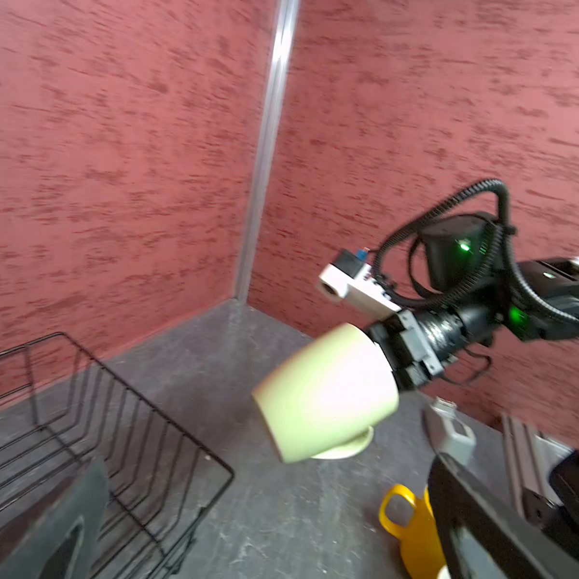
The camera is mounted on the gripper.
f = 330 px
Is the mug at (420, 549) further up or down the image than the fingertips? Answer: Down.
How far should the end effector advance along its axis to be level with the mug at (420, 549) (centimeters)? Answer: About 14.7cm.
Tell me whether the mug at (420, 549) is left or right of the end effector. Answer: Right.
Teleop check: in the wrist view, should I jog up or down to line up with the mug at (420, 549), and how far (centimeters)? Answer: Down 34.3cm.
